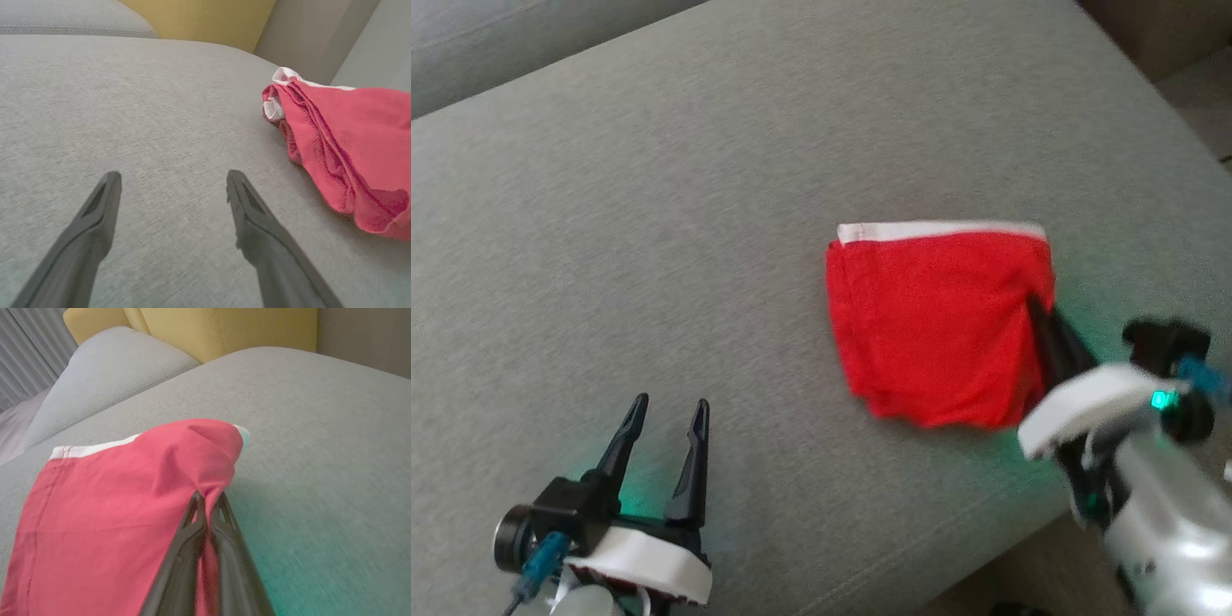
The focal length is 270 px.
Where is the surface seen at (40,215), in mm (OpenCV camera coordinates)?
(-74, 28, 113)

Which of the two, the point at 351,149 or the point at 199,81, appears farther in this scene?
the point at 199,81

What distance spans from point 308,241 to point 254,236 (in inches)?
4.29

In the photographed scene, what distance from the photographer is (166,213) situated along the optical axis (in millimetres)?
142

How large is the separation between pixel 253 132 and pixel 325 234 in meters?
0.101

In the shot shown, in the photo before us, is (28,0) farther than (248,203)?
Yes

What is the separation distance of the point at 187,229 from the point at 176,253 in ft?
0.054

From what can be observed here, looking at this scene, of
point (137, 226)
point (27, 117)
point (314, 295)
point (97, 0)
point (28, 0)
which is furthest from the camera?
point (97, 0)

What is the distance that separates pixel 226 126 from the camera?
0.774ft

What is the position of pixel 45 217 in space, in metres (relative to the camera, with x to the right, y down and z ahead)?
(-0.072, 0.029, 0.113)

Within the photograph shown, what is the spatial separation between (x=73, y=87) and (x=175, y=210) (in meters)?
0.130

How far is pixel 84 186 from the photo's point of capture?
0.438ft

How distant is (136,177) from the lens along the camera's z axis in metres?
0.152

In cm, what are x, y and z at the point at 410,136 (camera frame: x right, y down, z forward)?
(17.4, -1.5, 24.8)

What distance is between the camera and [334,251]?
178 millimetres

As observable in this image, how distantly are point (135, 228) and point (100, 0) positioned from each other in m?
0.638

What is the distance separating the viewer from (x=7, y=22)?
15.62 inches

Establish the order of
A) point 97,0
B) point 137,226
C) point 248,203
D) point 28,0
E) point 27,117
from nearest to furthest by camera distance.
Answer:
point 248,203, point 137,226, point 27,117, point 28,0, point 97,0

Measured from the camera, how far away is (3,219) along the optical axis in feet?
0.345

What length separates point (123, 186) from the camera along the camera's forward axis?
144 millimetres

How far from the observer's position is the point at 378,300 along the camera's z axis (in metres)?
0.165

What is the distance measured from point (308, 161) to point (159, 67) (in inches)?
7.20
